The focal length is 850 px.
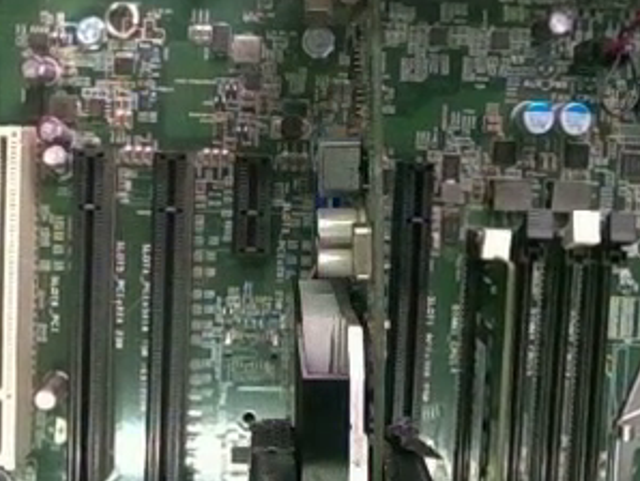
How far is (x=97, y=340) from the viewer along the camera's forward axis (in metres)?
0.220

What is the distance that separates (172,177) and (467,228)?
77mm

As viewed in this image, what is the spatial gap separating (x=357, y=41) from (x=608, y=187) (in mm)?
75

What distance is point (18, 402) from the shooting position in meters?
0.213

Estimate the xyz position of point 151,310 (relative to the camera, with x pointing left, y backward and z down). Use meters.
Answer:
(0.044, -0.221, 0.018)

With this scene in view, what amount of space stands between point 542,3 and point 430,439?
0.117 m

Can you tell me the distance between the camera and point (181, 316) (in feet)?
0.724

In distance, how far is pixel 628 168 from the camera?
22.0cm

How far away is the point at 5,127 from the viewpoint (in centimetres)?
20.5

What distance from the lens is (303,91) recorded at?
0.711 ft

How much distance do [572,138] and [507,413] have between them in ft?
0.242

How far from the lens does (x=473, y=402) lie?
0.226 metres

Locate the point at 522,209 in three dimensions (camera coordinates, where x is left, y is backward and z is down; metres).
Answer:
(-0.052, -0.217, -0.008)

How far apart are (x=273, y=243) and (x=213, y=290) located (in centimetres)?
2.0

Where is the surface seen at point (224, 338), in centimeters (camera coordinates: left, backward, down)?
(2.5, -22.3, 2.5)

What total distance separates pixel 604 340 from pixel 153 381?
0.386 ft

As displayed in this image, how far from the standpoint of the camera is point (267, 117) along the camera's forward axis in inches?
8.55

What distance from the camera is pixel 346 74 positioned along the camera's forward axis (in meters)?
0.216
